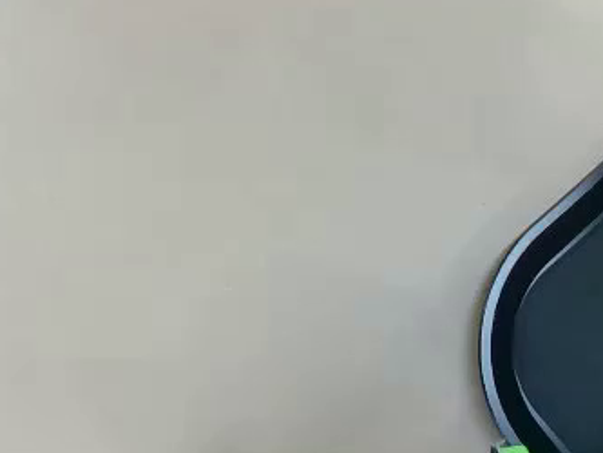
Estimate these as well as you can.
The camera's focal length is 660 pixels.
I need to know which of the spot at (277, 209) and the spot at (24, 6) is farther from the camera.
spot at (24, 6)

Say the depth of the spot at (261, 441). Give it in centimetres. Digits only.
23.9

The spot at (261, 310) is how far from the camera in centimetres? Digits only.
25.1

